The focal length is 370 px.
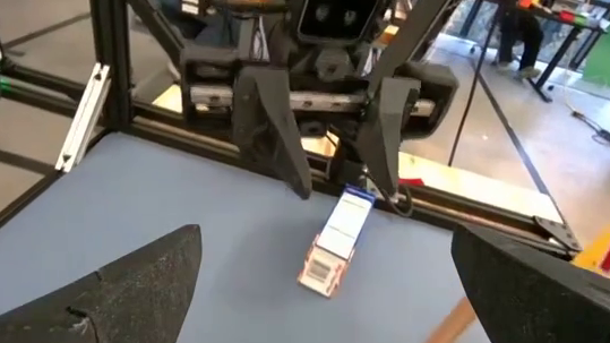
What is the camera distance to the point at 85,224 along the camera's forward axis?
16.49 inches

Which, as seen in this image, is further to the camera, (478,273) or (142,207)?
(142,207)

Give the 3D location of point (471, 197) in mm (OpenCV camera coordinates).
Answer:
(283, 44, 626)

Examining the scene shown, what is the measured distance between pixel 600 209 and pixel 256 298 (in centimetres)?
268.9

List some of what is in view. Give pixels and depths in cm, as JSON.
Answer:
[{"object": "mat", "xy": [252, 257], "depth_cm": 43.8}]

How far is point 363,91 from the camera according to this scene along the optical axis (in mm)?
248

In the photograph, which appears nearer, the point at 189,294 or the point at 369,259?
the point at 189,294

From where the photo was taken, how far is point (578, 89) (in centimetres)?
415.1

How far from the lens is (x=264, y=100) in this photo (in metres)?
0.201

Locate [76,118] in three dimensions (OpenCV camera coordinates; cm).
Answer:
(-31.1, -7.2, 49.2)

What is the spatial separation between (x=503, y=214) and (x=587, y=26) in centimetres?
402.7

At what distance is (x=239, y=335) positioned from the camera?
0.360 metres

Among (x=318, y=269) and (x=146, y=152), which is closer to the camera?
(x=318, y=269)

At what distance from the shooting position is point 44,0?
2.929 meters

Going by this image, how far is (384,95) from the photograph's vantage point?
0.731 feet

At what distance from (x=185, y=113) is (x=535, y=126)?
3554 mm

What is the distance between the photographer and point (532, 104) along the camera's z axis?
11.595 feet

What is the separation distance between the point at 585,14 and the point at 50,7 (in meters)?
4.747
